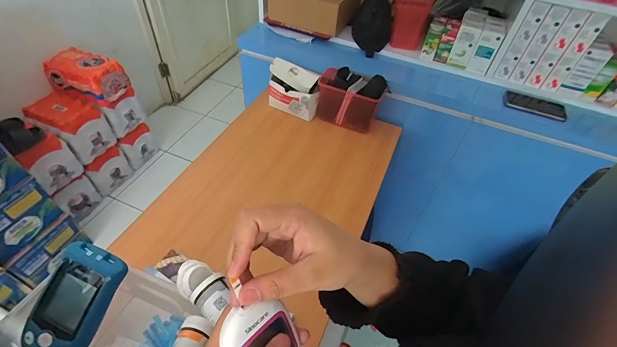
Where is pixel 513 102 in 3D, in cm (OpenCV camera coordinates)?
(61.8, -21.4, 97.3)

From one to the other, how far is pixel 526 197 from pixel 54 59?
6.970 feet

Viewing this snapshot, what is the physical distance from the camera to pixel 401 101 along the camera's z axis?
3.278ft

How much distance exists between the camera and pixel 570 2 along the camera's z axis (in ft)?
2.96

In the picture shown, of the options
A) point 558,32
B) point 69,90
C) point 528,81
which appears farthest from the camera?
point 69,90

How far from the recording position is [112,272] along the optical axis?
0.30m

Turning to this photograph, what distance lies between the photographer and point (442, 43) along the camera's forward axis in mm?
1020

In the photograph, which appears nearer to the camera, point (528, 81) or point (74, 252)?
point (74, 252)

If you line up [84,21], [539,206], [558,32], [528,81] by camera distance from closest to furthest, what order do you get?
[558,32]
[528,81]
[539,206]
[84,21]

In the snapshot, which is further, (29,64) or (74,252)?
(29,64)

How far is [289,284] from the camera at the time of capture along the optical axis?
8.70 inches

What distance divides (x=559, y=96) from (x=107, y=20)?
84.50 inches

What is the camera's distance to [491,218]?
1.28 meters

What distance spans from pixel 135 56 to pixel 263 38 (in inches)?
46.49

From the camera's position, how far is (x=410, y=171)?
1.24m

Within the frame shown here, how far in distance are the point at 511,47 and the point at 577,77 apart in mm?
227

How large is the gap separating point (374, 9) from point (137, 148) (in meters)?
1.39

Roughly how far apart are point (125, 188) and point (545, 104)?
6.169ft

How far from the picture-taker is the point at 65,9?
1.65 metres

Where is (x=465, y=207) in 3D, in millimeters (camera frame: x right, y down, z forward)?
(626, 136, 1294)

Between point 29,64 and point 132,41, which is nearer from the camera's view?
point 29,64

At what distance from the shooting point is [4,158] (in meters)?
1.09

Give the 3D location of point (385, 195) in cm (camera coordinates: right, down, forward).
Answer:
(31.4, 8.9, 131.8)
